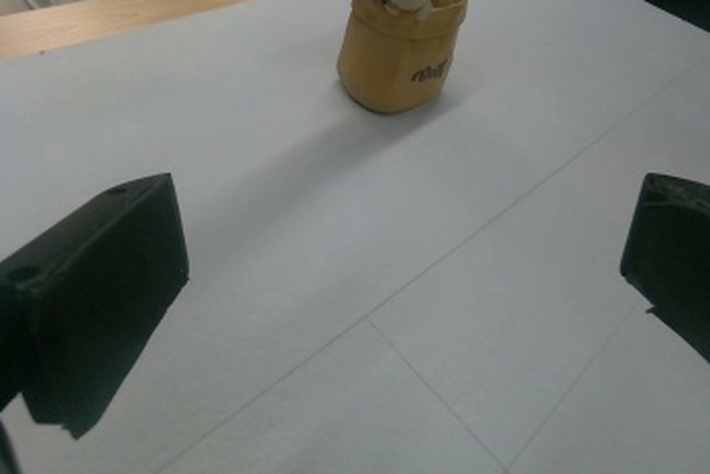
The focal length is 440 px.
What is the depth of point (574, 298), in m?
0.25
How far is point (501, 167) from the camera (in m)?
0.31
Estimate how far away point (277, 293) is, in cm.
22.5
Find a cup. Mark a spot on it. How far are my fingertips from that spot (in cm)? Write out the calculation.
Where the fingertips would meet: at (395, 210), depth: about 10.8 cm
Cup: at (403, 47), depth: about 28.3 cm
Ahead = object depth - fingertip depth = 28.3 - 10.8 = 17.5 cm
Right of the fingertips: about 1.3 cm
Down from the fingertips: about -11.3 cm
Straight-line distance = sqrt(ahead^2 + right^2 + down^2) = sqrt(17.5^2 + 1.3^2 + (-11.3)^2) = 20.9 cm
